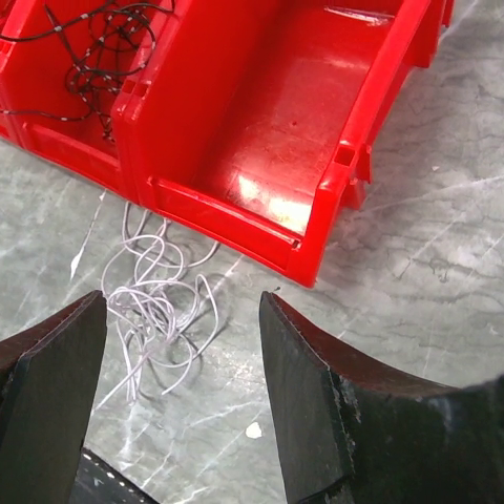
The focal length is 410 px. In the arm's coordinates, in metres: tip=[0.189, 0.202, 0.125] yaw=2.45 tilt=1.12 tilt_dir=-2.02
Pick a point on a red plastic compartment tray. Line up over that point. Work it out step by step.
Red plastic compartment tray: at (248, 123)
Spot straight below the gripper: (276, 312)
Gap right in the image ≈ -0.013 m
Gap up in the image ≈ 0.124 m
Image right, in the arm's axes = (cos(yaw), sin(yaw)) = (cos(2.45), sin(2.45)) = (-0.770, 0.638)
Image up, in the arm's axes = (-sin(yaw), cos(yaw)) = (-0.638, -0.770)
Move = gap right × image right + gap up × image up = -0.013 × (-0.770, 0.638) + 0.124 × (-0.638, -0.770) = (-0.069, -0.104) m
Target = tip + move = (0.189, 0.202) + (-0.069, -0.104) = (0.120, 0.098) m
Distance to move = √((-0.069)² + (-0.104)²) = 0.125 m
Lined up already (within 0.02 m)? 0.125 ≥ 0.02, so no
